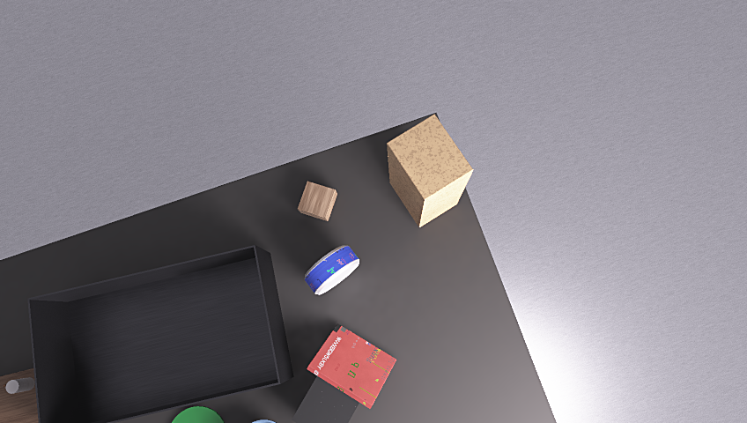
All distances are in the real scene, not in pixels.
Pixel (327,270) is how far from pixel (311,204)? 12.8 cm
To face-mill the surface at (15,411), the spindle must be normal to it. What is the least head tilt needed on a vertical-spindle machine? 0 degrees
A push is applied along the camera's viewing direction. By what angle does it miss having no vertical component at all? 78 degrees
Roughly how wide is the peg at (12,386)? 2.0 cm
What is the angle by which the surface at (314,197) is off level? 0 degrees
